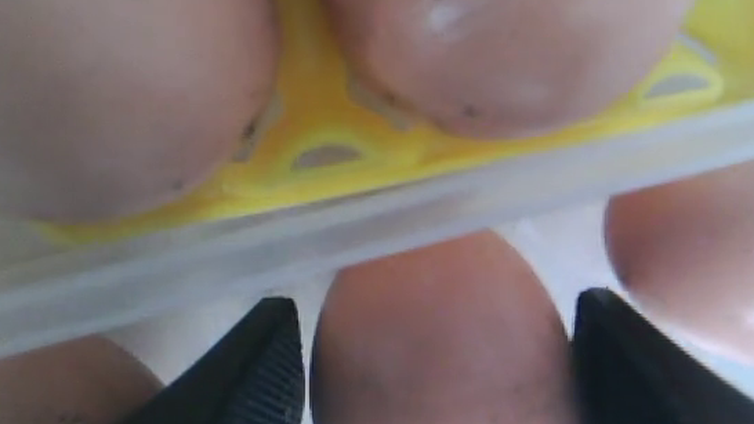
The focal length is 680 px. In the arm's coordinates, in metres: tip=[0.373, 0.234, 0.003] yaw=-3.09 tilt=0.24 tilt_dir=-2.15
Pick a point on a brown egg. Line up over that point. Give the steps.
Brown egg: pixel (446, 401)
Where the gripper would land: (436, 345)
Gap right in the image ≈ -0.003 m
Gap up in the image ≈ 0.005 m, ignoring height (the point only appears below the landing spot because of the viewpoint)
Image right, in the arm's axes = (cos(yaw), sin(yaw)) = (cos(-3.09), sin(-3.09)) = (-0.999, -0.052)
Image up, in the arm's axes = (-sin(yaw), cos(yaw)) = (0.052, -0.999)
Move = gap right * image right + gap up * image up = -0.003 * (-0.999, -0.052) + 0.005 * (0.052, -0.999) = (0.003, -0.005) m
New position = tip + move = (0.373, 0.234) + (0.003, -0.005) = (0.376, 0.229) m
Distance to move = sqrt(0.003^2 + (-0.005)^2) = 0.006 m
Already lined up (within 0.02 m)? 0.006 < 0.02, so yes
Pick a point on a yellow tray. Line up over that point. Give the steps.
Yellow tray: pixel (323, 147)
Where the gripper would land: (436, 345)
Gap right in the image ≈ -0.019 m
Gap up in the image ≈ 0.039 m
Image right, in the arm's axes = (cos(yaw), sin(yaw)) = (cos(-3.09), sin(-3.09)) = (-0.999, -0.052)
Image up, in the arm's axes = (-sin(yaw), cos(yaw)) = (0.052, -0.999)
Move = gap right * image right + gap up * image up = -0.019 * (-0.999, -0.052) + 0.039 * (0.052, -0.999) = (0.021, -0.038) m
New position = tip + move = (0.373, 0.234) + (0.021, -0.038) = (0.394, 0.196) m
Distance to move = sqrt(0.021^2 + (-0.038)^2) = 0.043 m
Already lined up (within 0.02 m)? 0.043 >= 0.02, so no
